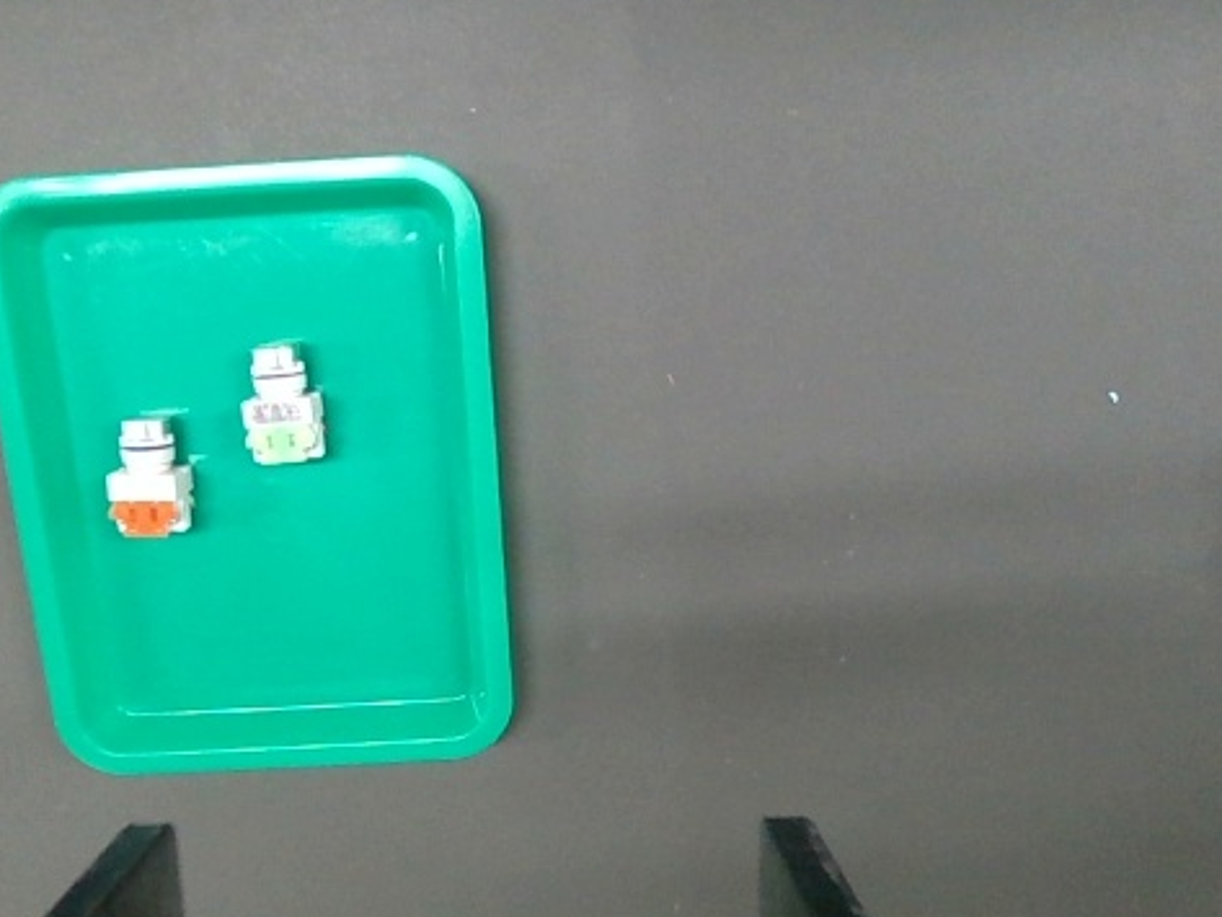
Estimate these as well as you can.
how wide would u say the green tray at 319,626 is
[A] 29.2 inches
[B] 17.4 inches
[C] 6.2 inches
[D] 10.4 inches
D
